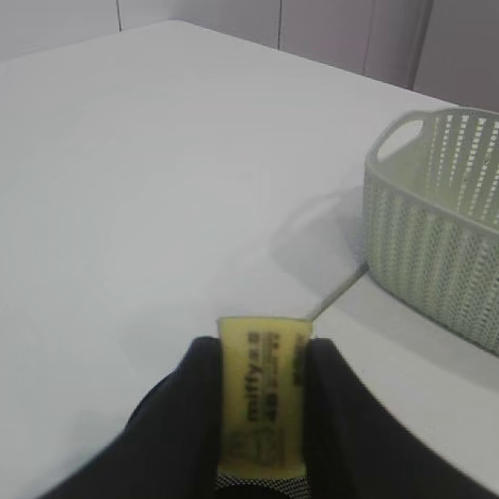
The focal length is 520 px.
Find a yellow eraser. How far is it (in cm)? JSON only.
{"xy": [263, 349], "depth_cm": 10.9}
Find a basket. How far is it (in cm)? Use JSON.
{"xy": [481, 175], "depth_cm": 43.0}
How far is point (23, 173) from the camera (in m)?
0.495
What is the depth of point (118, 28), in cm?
85.8
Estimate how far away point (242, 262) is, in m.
0.400
